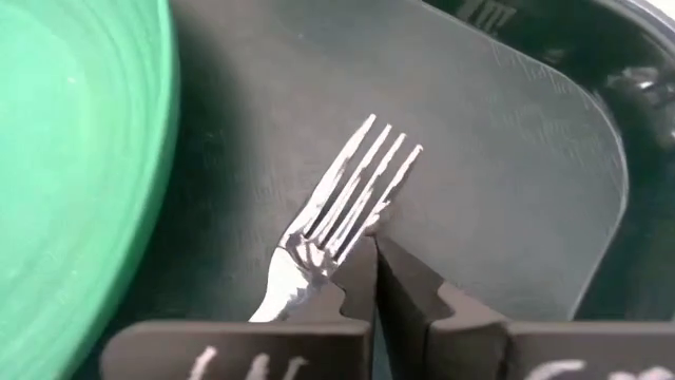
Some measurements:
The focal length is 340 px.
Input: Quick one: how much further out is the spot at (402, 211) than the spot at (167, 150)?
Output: 0.020m
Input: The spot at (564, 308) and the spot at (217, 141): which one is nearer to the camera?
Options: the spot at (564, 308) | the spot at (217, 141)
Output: the spot at (564, 308)
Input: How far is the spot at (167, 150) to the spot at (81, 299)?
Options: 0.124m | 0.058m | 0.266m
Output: 0.058m
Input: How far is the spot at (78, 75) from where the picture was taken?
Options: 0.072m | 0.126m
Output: 0.126m
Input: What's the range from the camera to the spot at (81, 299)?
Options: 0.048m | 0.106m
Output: 0.106m
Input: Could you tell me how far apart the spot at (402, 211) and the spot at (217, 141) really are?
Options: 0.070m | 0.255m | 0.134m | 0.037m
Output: 0.070m
